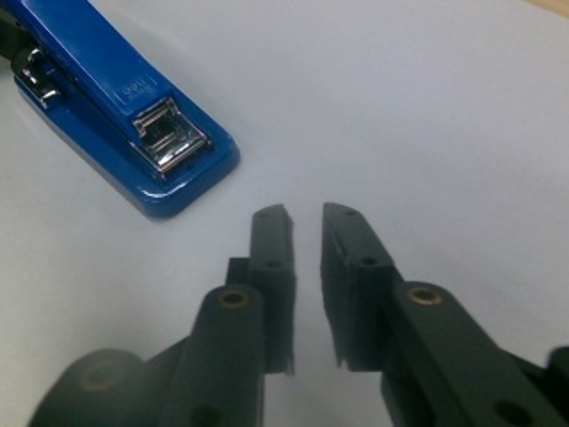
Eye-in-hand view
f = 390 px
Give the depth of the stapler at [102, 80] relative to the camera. Around 5.7in.
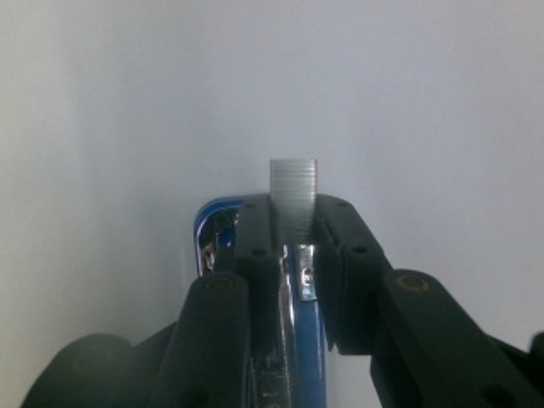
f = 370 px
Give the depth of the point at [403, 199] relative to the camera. Around 7.2in.
